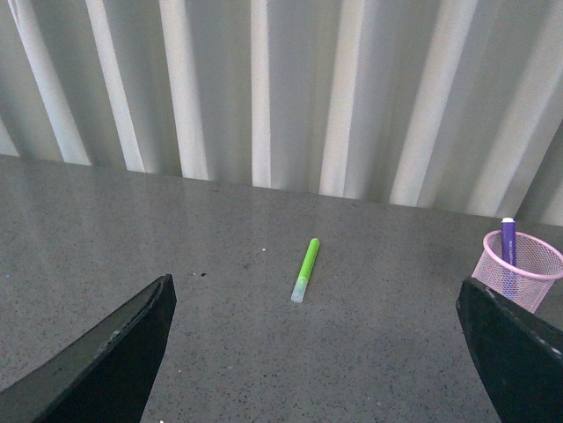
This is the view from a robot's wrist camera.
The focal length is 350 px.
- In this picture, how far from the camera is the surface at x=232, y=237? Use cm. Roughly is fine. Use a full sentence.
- The camera is separated from the surface at x=232, y=237 by 58 cm.
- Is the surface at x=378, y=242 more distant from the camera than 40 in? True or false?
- False
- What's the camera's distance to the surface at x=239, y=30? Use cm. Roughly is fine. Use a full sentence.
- Relative to the camera, the surface at x=239, y=30 sits at a depth of 59 cm.
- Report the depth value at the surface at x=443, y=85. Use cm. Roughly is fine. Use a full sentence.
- The distance from the camera to the surface at x=443, y=85 is 56 cm.
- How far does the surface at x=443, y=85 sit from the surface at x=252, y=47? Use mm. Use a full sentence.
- The actual distance between the surface at x=252, y=47 and the surface at x=443, y=85 is close to 317 mm.
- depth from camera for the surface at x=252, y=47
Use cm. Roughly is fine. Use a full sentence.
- The estimated depth of the surface at x=252, y=47 from the camera is 58 cm.
